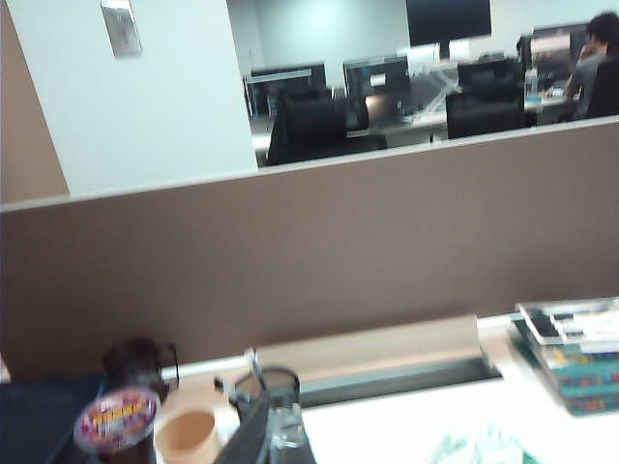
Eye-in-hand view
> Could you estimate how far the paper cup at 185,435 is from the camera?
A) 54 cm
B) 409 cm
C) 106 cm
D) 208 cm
A
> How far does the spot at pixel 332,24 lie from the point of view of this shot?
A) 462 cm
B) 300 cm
A
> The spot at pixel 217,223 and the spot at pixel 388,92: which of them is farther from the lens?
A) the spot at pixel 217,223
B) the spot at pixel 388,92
B
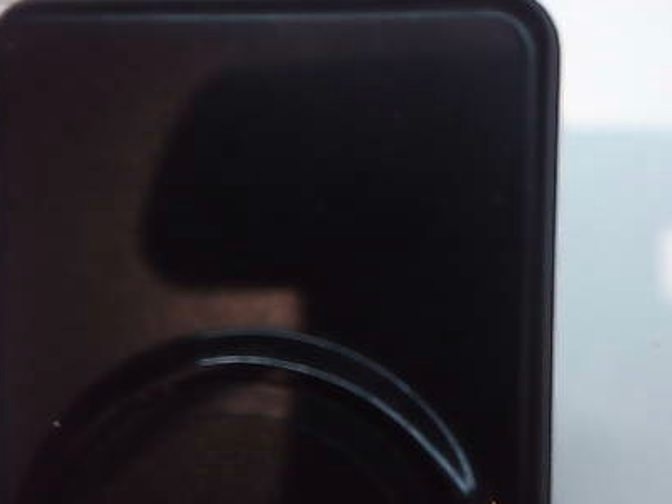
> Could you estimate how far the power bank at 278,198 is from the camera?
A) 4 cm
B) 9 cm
B
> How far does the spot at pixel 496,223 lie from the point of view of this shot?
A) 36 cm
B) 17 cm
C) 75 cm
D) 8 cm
D
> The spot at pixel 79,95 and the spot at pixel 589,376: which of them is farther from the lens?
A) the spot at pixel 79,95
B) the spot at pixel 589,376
B
